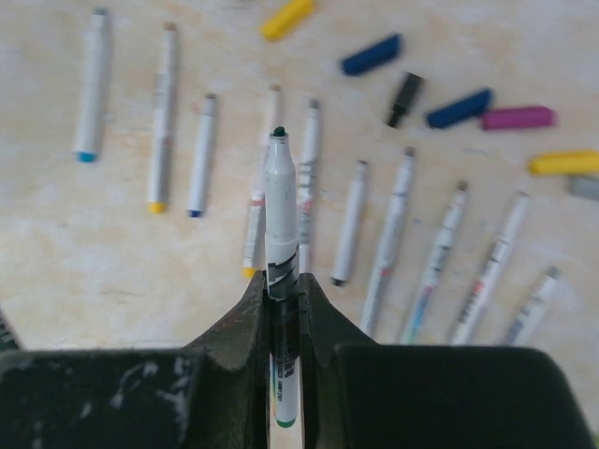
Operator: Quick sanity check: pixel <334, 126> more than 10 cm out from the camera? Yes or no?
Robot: yes
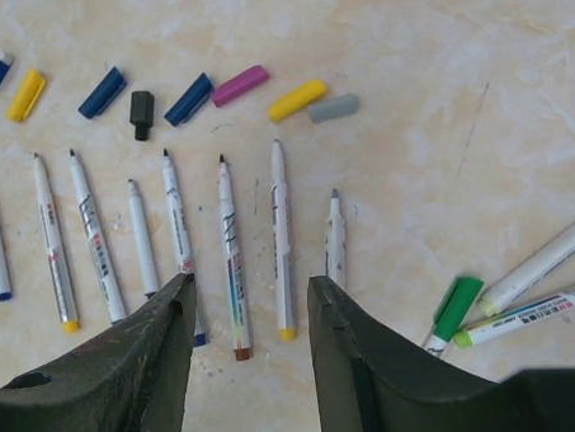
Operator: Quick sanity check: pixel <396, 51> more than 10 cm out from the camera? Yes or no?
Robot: yes
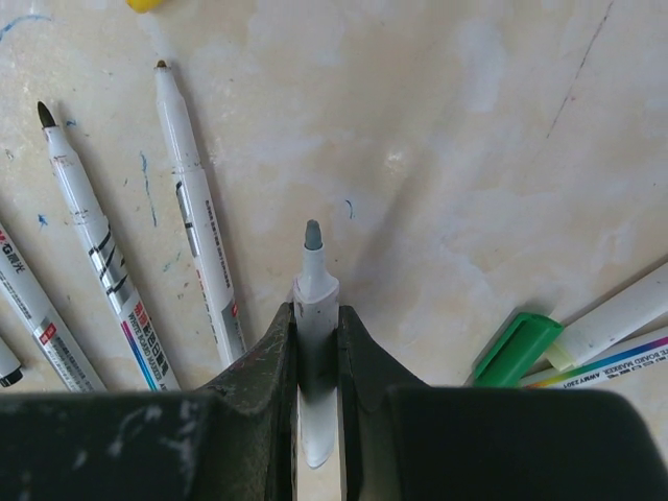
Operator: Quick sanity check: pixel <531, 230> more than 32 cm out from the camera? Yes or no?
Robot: no
